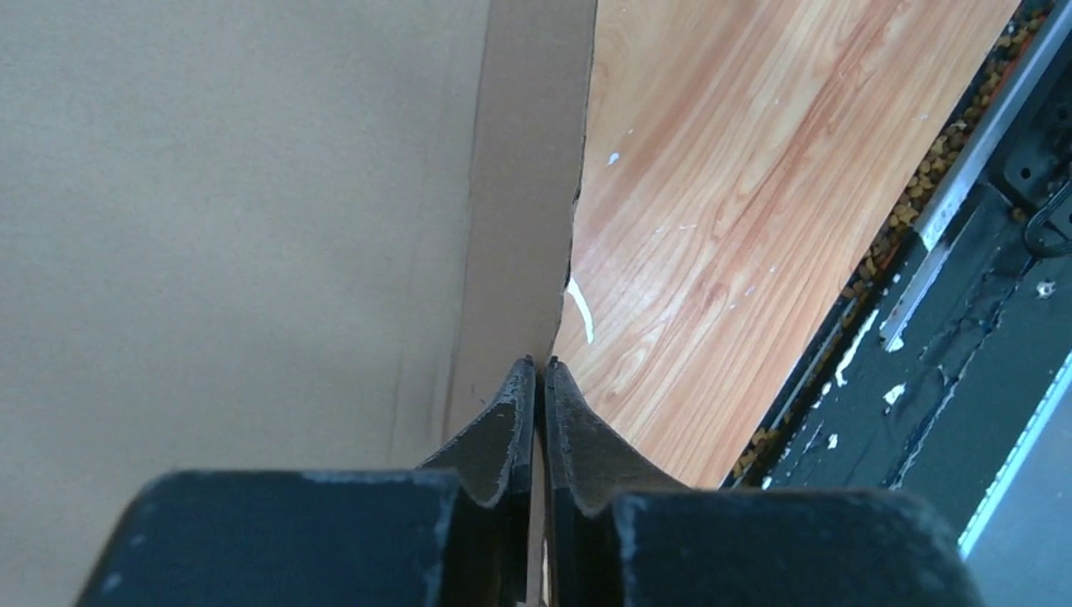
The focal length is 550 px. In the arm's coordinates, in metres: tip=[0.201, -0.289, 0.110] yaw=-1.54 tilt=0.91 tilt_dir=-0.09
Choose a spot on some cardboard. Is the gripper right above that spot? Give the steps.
Cardboard: pixel (285, 215)
Where the gripper would land: (511, 352)
Gap right in the picture ≈ -0.087 m
Gap up in the picture ≈ 0.053 m
Picture right, in the arm's axes = (cos(yaw), sin(yaw)) = (cos(-1.54), sin(-1.54)) = (0.031, -1.000)
Picture up, in the arm's axes = (-sin(yaw), cos(yaw)) = (1.000, 0.031)
Move = gap right * picture right + gap up * picture up = -0.087 * (0.031, -1.000) + 0.053 * (1.000, 0.031) = (0.050, 0.089) m
Goal = tip + move = (0.201, -0.289) + (0.050, 0.089) = (0.251, -0.200) m
Length of the move = sqrt(0.050^2 + 0.089^2) = 0.102 m
Lined up (within 0.02 m)? 0.102 >= 0.02, so no
